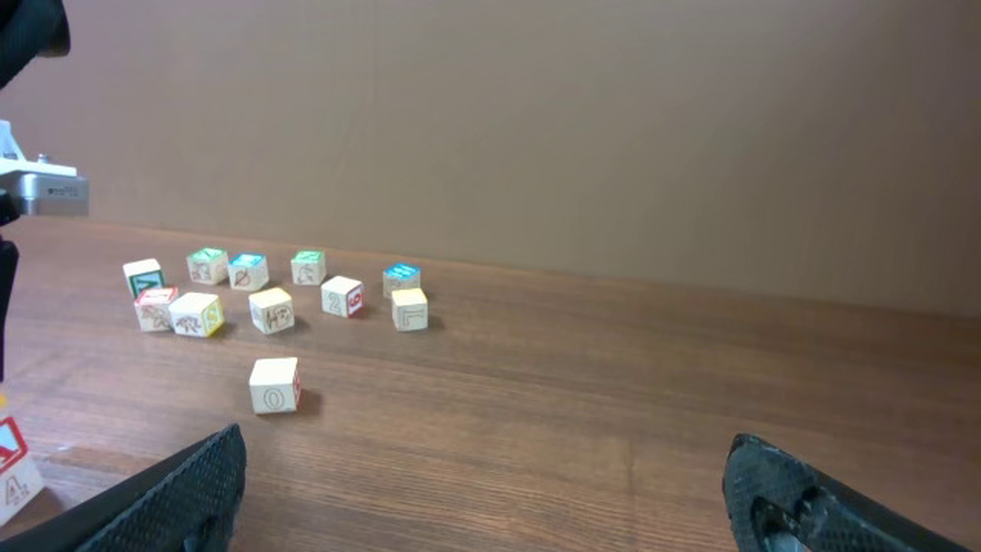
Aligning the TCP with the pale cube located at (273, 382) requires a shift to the left.
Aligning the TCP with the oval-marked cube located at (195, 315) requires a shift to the left.
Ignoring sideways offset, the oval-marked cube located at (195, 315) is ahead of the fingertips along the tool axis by thirty-two centimetres.
